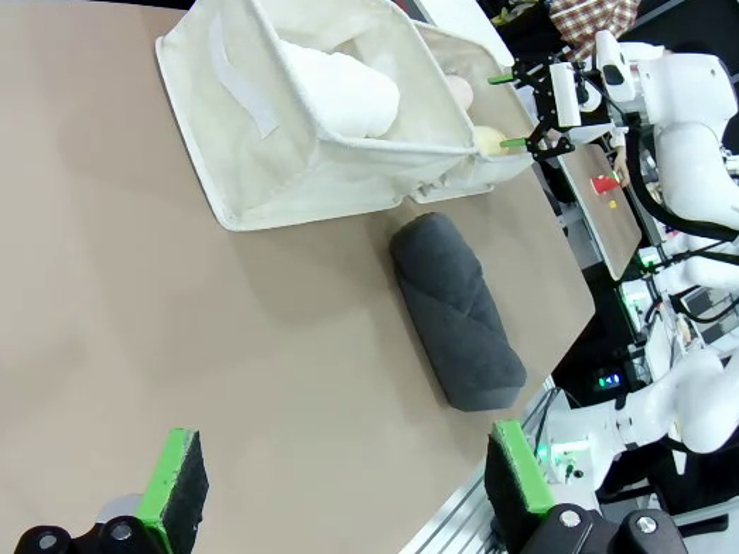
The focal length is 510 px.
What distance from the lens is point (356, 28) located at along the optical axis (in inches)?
22.71

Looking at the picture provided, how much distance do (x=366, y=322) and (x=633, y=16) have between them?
3333mm

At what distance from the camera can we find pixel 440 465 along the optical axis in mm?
509

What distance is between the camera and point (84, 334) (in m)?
0.299

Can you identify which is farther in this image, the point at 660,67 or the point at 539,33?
the point at 539,33

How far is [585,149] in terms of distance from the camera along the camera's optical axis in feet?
7.571

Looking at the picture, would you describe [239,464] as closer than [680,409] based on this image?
Yes

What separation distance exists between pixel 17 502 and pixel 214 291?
0.219 metres

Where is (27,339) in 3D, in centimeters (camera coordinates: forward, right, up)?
(26.8, -21.2, -3.8)

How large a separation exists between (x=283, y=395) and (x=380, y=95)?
34.5 centimetres

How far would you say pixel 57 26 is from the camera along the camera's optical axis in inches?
14.10

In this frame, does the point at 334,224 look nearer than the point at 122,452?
No

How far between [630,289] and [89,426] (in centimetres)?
208.0

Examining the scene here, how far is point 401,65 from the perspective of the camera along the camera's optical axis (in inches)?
23.21

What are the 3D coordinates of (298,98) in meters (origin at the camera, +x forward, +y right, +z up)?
(0.343, -0.048, 0.126)

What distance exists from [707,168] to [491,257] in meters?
0.356

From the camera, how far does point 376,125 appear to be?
0.567m

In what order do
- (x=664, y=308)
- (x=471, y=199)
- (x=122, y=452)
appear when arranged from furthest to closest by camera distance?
1. (x=664, y=308)
2. (x=471, y=199)
3. (x=122, y=452)

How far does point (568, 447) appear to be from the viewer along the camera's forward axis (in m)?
0.962

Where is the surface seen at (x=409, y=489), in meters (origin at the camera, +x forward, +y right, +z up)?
(0.462, 0.040, -0.203)

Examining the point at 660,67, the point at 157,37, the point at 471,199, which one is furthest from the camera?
the point at 471,199

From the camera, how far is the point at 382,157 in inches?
16.74

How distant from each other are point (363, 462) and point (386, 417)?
57mm
